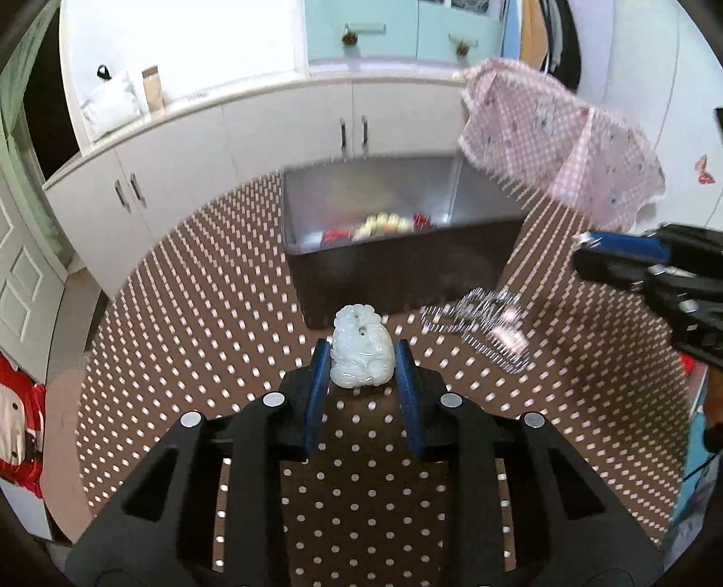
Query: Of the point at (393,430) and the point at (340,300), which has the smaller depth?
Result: the point at (393,430)
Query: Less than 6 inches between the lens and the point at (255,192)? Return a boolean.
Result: false
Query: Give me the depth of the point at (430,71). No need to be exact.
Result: about 30 inches
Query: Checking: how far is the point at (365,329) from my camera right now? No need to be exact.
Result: about 5 inches
